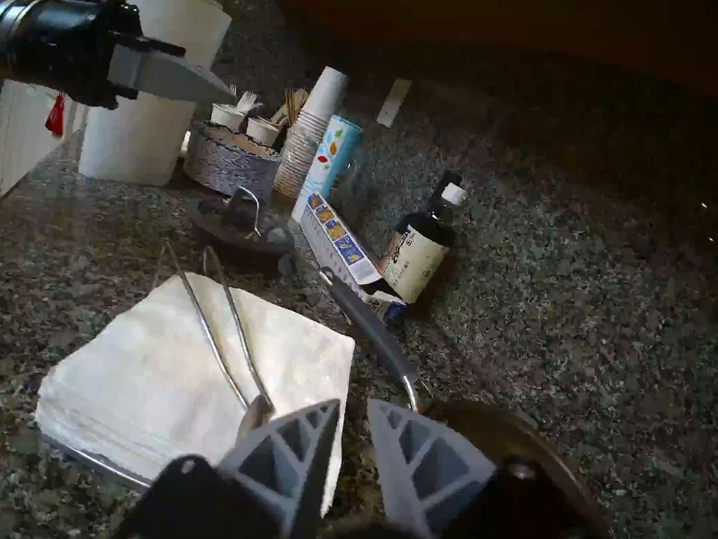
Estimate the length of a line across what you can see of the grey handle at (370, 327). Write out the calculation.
Physical size ≈ 16.0 cm
Edge pixels: (328, 268), (416, 391)
Size in pixels = √((416 - 328)² + (391 - 268)²) = 151 px
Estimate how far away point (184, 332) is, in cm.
22.8
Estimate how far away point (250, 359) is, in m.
0.236
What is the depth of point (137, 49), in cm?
17.2
